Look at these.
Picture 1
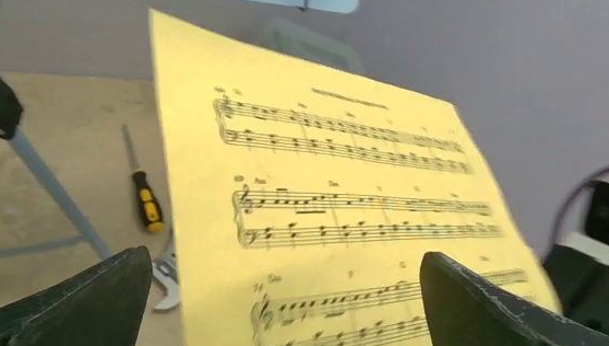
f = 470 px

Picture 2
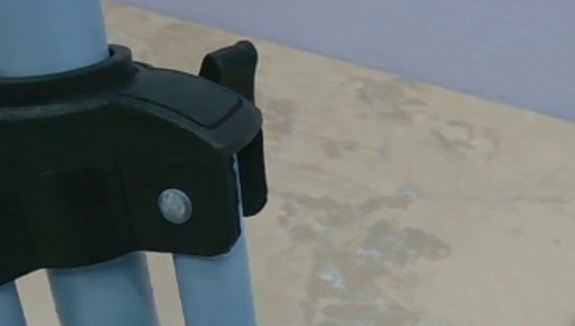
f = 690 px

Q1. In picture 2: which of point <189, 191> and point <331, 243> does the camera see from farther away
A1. Point <331, 243>.

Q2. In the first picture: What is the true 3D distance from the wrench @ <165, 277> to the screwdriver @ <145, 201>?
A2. Around 11.4 centimeters.

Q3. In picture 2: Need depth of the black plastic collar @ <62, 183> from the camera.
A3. Around 10.9 centimeters.

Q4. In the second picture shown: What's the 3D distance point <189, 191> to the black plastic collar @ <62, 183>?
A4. Around 2.1 centimeters.

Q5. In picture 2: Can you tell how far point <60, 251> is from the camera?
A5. Around 11.3 centimeters.

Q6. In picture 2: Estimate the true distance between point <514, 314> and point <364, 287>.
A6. Around 10.0 centimeters.

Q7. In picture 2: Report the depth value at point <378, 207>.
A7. Around 51.7 centimeters.

